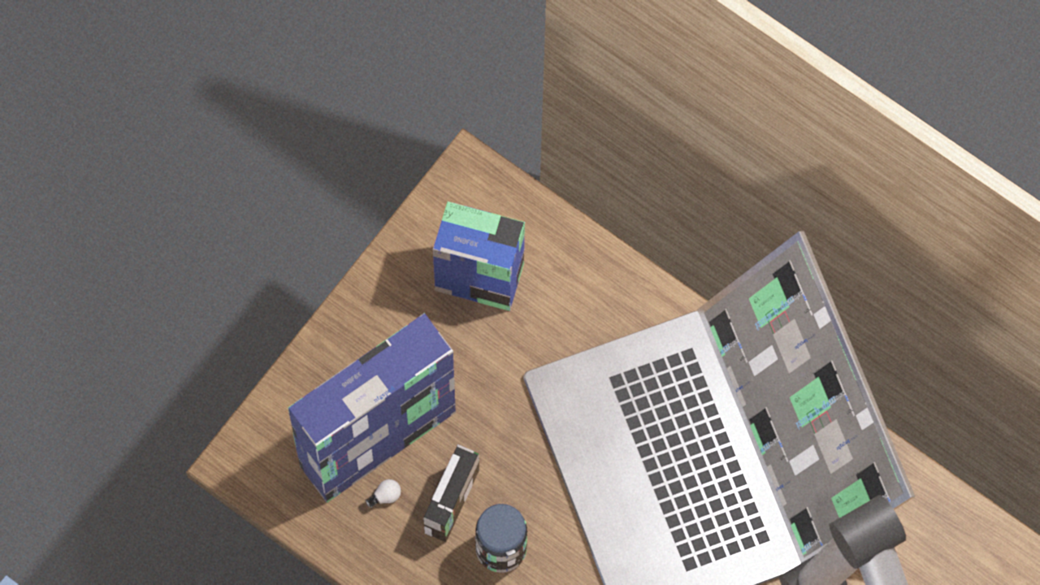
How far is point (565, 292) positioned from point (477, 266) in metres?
0.183

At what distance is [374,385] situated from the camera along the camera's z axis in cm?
408.5

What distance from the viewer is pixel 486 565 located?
4276 millimetres

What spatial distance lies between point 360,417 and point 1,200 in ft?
4.084

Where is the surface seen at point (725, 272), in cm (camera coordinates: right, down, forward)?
(28.6, -2.8, 492.0)

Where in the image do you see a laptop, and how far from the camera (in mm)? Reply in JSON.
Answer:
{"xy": [720, 434], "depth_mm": 4331}

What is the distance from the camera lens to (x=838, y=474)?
4215mm

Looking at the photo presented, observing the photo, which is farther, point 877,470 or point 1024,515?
point 1024,515

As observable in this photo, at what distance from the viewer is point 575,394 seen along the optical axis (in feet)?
14.260

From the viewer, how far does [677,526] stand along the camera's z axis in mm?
4295

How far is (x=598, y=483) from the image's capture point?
431.2 centimetres

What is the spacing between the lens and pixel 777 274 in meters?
4.261

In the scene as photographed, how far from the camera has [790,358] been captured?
4.260m

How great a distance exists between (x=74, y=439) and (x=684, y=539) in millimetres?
1128

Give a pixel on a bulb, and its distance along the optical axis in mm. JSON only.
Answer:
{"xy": [384, 493], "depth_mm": 4292}

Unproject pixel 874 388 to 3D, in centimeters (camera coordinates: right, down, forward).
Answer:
(49.5, 13.4, 491.5)

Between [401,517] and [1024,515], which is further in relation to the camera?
[1024,515]

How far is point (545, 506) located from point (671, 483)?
0.157 meters
